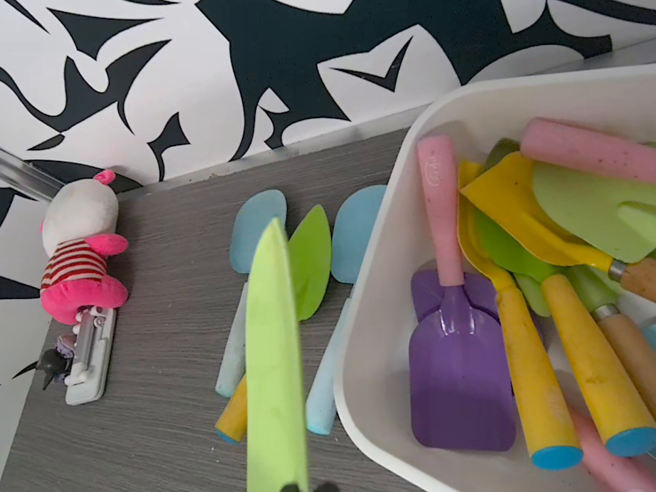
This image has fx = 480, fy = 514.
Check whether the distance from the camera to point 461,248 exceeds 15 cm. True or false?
true
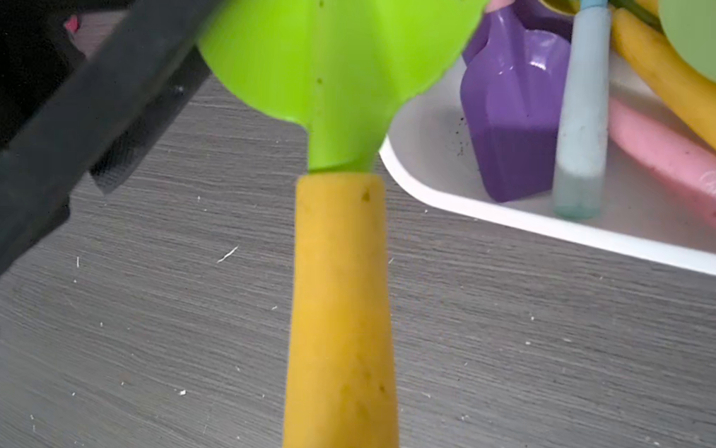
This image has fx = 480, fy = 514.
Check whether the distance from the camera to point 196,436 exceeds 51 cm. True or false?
false
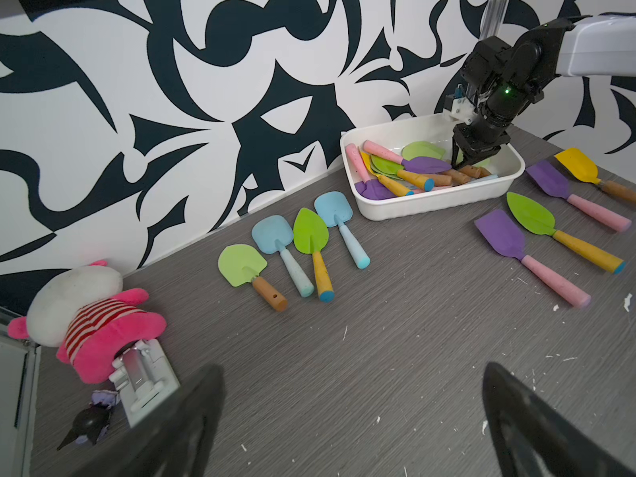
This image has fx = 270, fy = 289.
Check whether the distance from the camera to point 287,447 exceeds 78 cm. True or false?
false
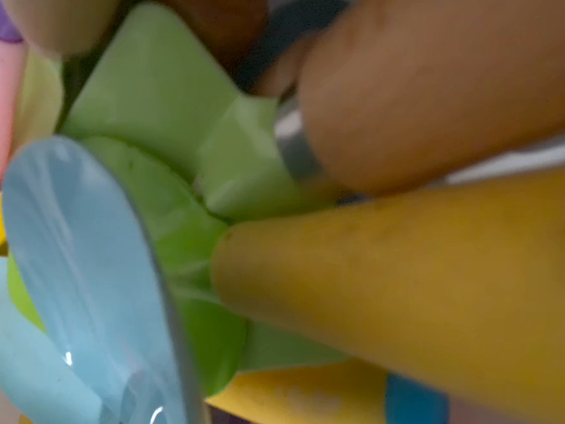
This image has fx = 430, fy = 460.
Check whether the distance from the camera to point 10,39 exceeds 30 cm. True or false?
false
